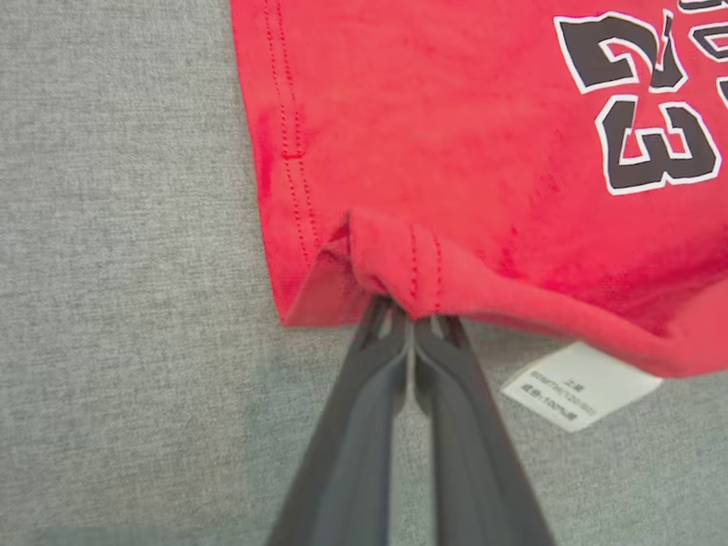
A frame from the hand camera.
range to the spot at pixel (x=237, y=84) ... 16.0 cm
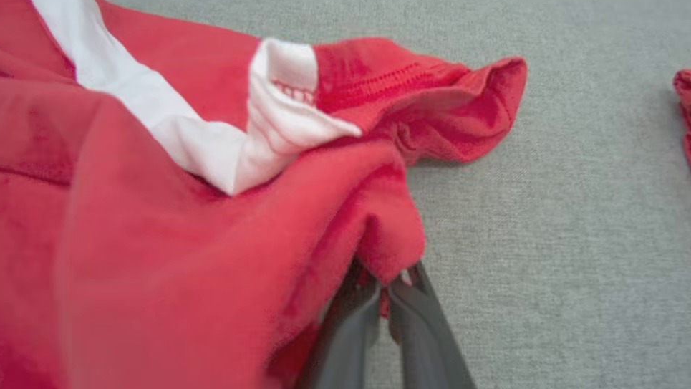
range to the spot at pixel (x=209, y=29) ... 19.5 cm
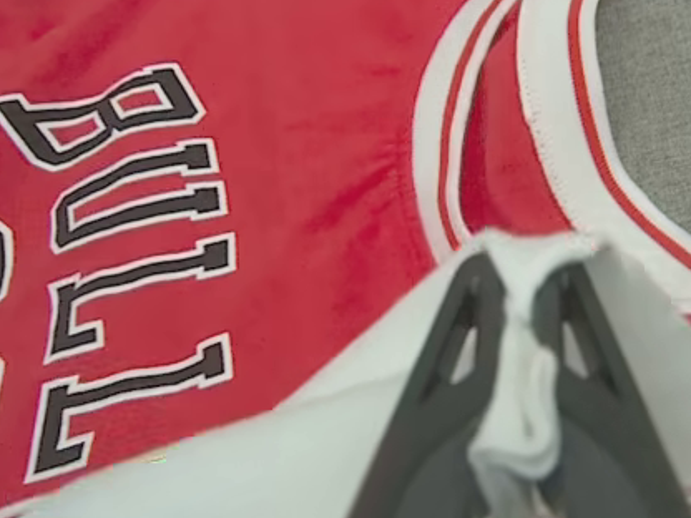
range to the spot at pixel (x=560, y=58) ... 22.4 cm
